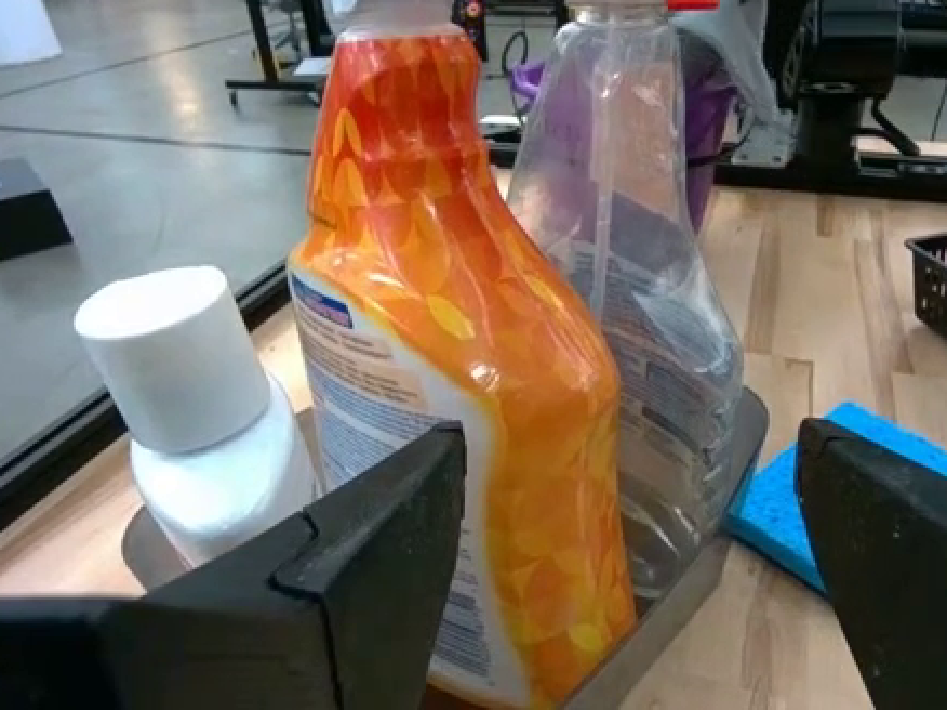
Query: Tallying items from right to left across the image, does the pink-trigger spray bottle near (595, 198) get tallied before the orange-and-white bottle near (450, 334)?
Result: yes
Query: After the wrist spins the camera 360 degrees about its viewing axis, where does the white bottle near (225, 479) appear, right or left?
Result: left
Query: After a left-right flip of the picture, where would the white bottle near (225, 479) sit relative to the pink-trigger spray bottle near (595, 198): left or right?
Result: right
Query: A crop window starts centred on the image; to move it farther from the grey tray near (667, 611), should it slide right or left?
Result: left
